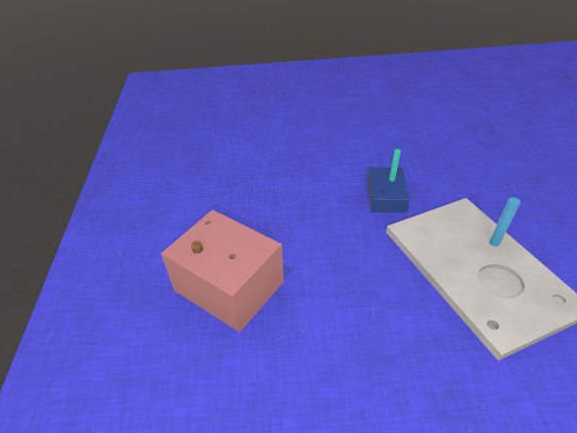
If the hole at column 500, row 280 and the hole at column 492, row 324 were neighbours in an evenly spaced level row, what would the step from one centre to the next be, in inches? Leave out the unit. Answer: 2.3
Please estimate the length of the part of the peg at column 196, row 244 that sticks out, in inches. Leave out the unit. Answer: 0.3
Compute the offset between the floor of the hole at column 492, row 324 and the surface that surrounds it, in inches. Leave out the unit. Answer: 0.3
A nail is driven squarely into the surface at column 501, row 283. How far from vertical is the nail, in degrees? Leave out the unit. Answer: 0
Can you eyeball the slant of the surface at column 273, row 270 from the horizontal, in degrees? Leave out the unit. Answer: 90
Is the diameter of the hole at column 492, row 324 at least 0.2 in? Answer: yes
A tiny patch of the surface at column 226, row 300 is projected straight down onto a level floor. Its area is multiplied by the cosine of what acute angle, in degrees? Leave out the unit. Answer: 90
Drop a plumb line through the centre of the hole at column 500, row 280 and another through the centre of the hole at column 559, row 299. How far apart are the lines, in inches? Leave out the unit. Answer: 2.1
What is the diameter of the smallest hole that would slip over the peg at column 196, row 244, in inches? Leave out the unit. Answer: 0.4
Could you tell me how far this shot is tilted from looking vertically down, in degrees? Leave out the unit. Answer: 47
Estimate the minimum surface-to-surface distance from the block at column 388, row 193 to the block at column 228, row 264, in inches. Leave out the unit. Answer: 6.2
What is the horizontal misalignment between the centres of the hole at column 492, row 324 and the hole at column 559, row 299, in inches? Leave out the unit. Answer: 3.1
